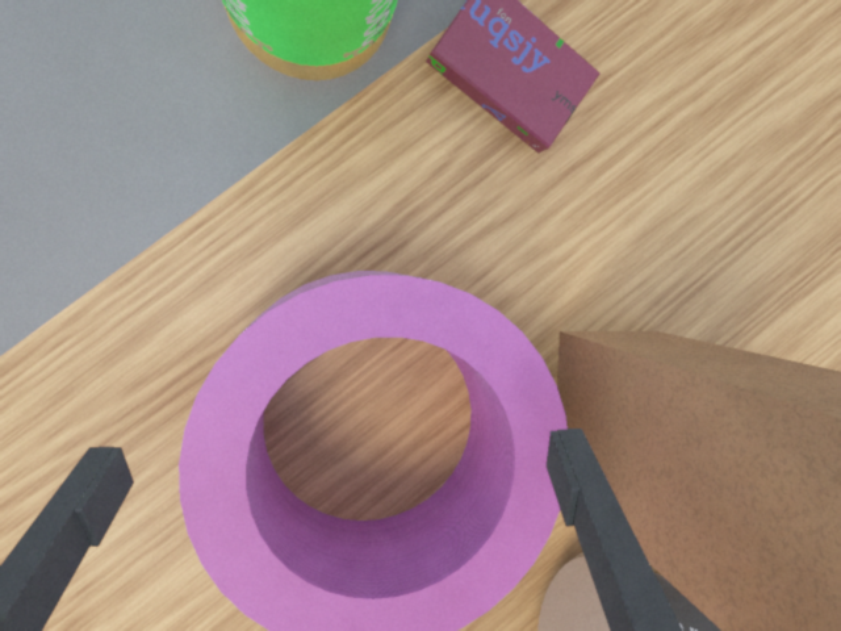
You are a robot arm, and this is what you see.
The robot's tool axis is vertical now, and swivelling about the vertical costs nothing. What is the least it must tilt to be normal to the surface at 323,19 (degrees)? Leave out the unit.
90
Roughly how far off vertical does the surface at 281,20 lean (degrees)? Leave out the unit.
0
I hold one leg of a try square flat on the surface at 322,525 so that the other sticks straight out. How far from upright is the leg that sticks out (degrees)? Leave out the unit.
90
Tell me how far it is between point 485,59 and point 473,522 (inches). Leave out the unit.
6.0
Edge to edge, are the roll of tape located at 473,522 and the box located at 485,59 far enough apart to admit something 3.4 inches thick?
no
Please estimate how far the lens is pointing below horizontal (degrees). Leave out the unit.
78
